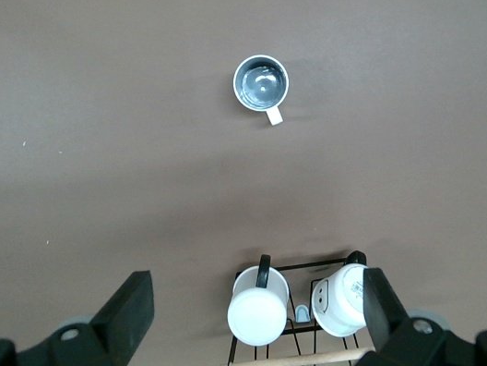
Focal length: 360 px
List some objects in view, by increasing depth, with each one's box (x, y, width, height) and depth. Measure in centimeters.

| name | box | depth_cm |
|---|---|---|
| white mug with blue interior | [227, 255, 63, 92] | 51.5 |
| white mug with blue interior | [233, 55, 56, 71] | 60.6 |
| black wire dish rack | [227, 251, 142, 115] | 63.9 |

